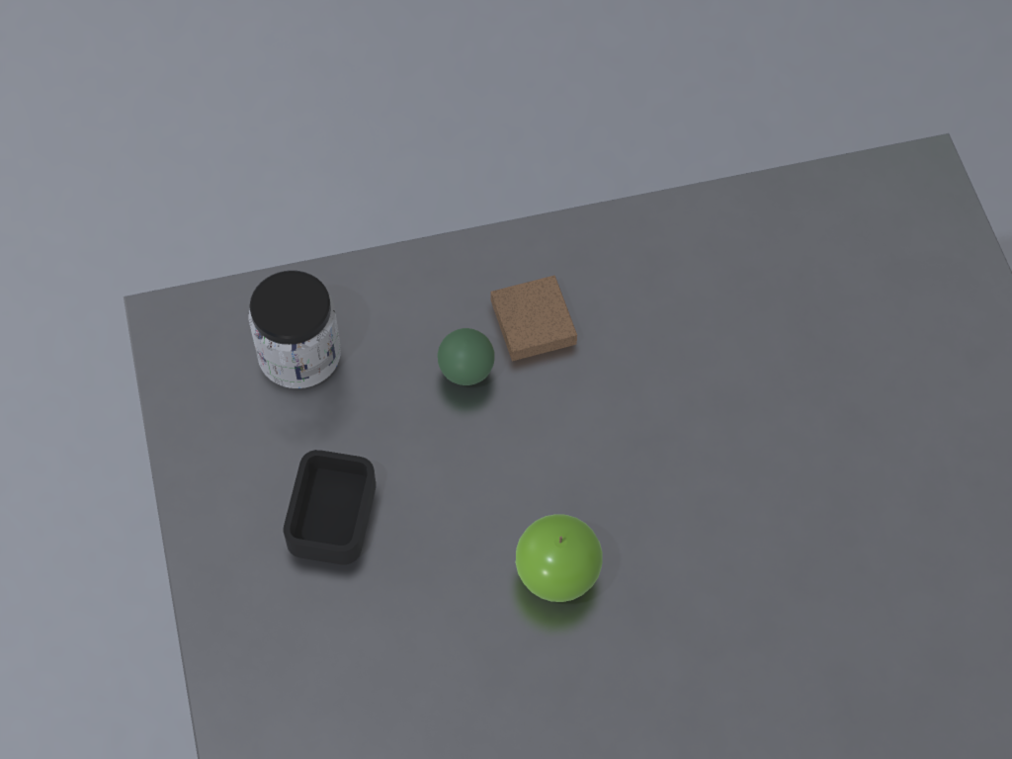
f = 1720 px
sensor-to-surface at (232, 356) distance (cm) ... 173
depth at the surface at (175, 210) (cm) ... 284
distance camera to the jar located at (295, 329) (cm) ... 163
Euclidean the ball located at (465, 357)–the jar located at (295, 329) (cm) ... 17
